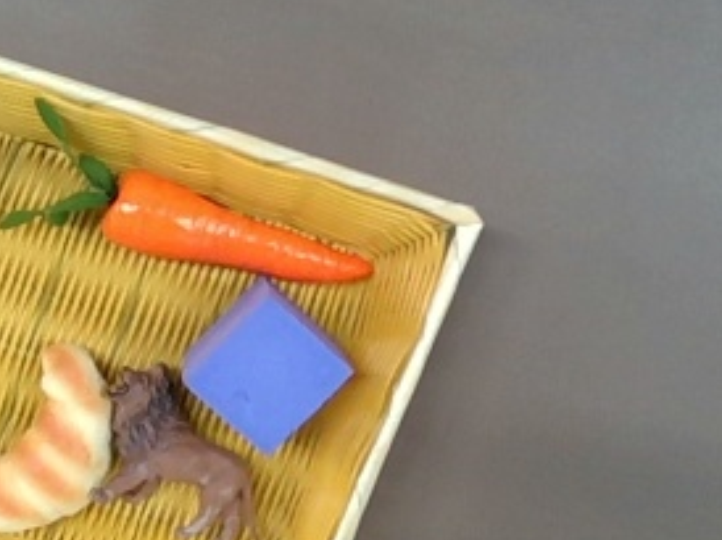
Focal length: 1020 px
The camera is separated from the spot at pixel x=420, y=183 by 56.2cm.
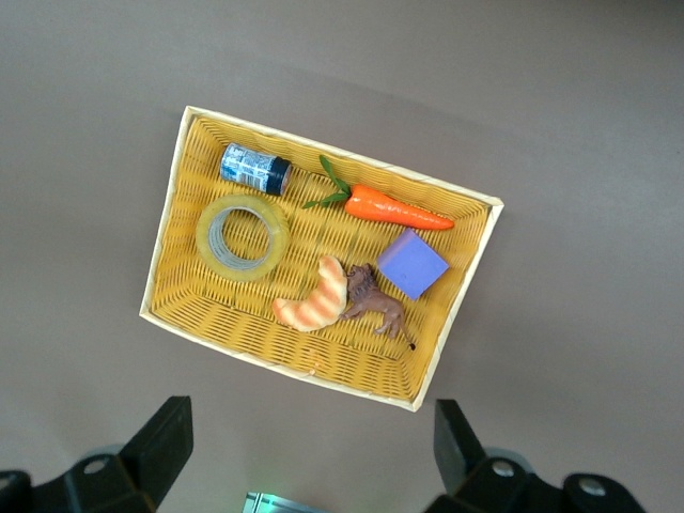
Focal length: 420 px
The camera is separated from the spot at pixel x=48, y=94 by 55.0cm.
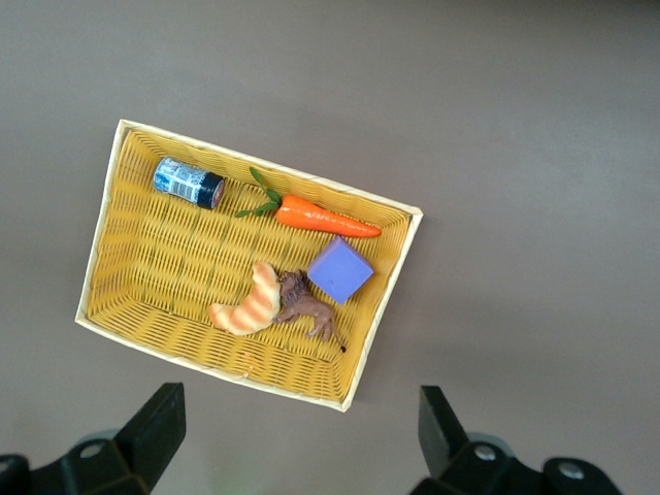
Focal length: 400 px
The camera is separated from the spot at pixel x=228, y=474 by 63.2cm.
